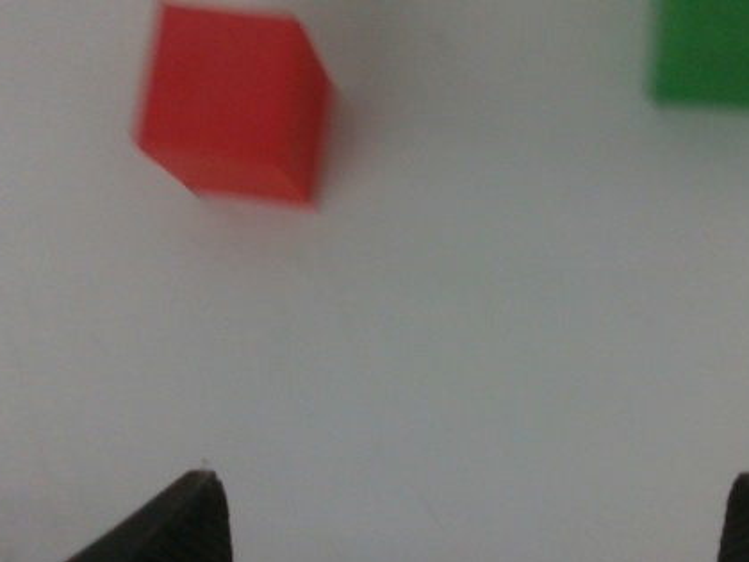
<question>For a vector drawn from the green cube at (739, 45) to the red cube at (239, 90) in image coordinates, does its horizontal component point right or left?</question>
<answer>Left</answer>
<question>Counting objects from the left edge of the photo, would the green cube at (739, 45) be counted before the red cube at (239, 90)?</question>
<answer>No</answer>
